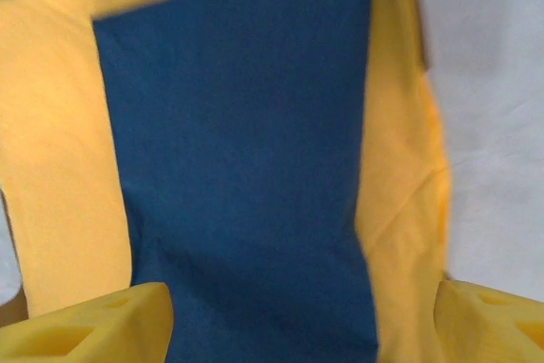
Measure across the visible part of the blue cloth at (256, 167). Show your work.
Real span ≈ 10.9 cm
Edges: (118, 170), (358, 166)
Span in the image = √((358 − 118)² + (170 − 166)²) = 240 px
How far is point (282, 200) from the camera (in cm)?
15.8
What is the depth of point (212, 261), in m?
0.169
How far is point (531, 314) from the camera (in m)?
0.071
